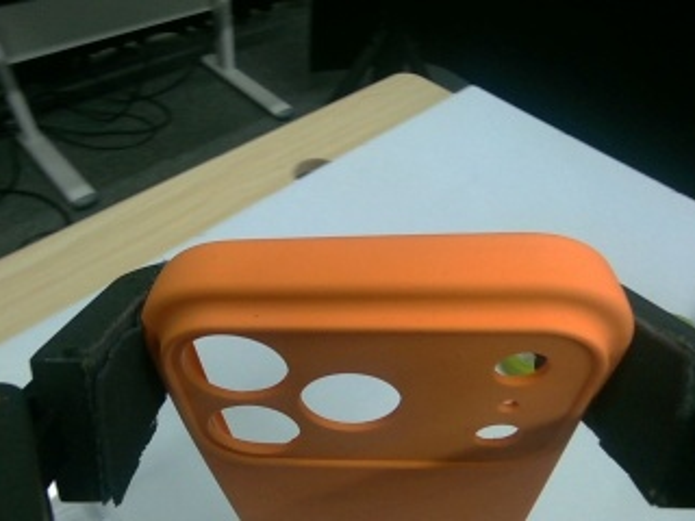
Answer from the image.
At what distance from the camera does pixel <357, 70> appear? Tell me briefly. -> 154.2 cm from the camera.
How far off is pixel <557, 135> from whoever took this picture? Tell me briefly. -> About 53.0 cm.
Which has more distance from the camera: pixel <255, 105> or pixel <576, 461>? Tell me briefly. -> Pixel <255, 105>, it's more distant.
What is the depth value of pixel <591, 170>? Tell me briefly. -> Somewhere near 49.6 cm.
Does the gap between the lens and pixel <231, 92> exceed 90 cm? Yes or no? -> yes
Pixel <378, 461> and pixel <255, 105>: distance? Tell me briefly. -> About 173.5 cm, straight-line.
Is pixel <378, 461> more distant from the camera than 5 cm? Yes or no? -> yes
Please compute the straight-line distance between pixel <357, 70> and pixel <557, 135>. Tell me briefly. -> That's roughly 113.9 cm.
